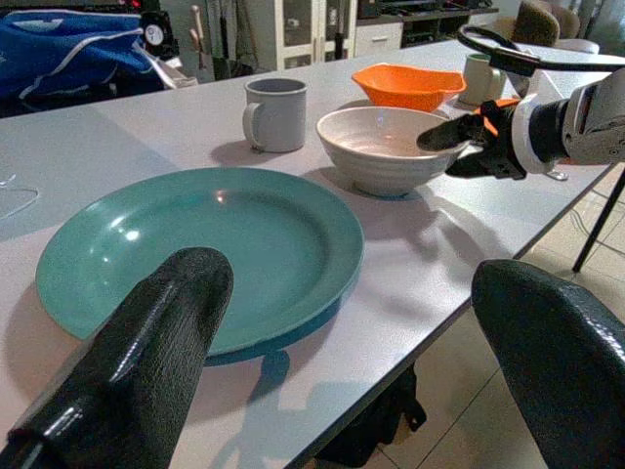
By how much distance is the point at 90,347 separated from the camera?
2.36 inches

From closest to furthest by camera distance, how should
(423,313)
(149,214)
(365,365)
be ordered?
(365,365)
(423,313)
(149,214)

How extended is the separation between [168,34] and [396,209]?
89.0cm

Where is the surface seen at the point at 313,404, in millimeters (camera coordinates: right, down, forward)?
(-3, 96, 227)

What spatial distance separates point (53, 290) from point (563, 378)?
0.909ft

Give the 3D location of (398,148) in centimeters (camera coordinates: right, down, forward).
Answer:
(9.5, -10.4, 47.2)

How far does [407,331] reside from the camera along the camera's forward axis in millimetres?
273

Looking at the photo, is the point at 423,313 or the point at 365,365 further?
the point at 423,313

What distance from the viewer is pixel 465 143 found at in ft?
1.223

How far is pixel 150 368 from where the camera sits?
0.062 meters

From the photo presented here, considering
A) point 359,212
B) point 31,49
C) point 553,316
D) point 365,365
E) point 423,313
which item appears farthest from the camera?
point 31,49

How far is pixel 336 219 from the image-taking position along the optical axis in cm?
32.8

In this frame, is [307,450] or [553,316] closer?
[553,316]

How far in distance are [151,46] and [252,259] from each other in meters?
0.895

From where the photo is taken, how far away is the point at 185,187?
0.360 m

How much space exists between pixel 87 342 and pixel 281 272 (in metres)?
0.235

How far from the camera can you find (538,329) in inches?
2.97

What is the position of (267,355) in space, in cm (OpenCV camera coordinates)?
(-3.2, 7.5, 25.0)

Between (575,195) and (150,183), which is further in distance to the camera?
(575,195)

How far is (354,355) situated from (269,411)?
0.211 feet

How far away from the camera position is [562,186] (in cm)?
47.1

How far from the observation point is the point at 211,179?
14.58 inches

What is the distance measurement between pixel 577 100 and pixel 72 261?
0.390m
